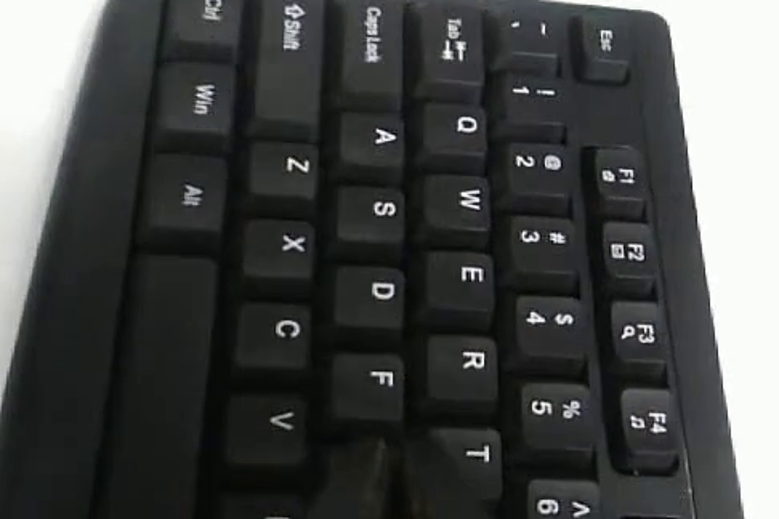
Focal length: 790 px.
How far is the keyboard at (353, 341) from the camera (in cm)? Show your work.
Actual span ~ 14.6 cm
Opposite edges: (16, 350), (713, 333)
Apparent span = sqrt((713 - 16)**2 + (350 - 333)**2) = 697 px
Distance = focal length * actual span / apparent span = 790 * 14.6 / 697 = 16.5 cm
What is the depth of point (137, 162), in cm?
17.1
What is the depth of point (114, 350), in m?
0.156
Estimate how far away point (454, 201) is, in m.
0.174
